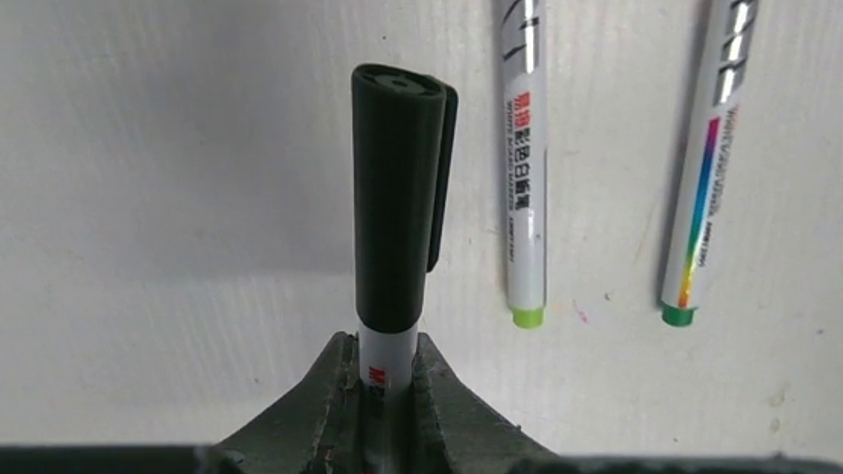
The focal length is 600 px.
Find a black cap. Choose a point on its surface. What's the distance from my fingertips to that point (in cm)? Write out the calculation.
Where the fingertips would meet: pixel (388, 345), depth ≈ 14.9 cm
Black cap: pixel (406, 111), depth ≈ 7.8 cm
Forward = object depth - fingertip depth = 7.8 - 14.9 = -7.1 cm
Right of the fingertips ≈ 0.2 cm
Down from the fingertips ≈ -3.9 cm
Distance = √(forward² + right² + down²) = √((-7.1)² + 0.2² + (-3.9)²) = 8.1 cm
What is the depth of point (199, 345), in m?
0.18
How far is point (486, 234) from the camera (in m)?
0.17
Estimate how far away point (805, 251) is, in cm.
17.9
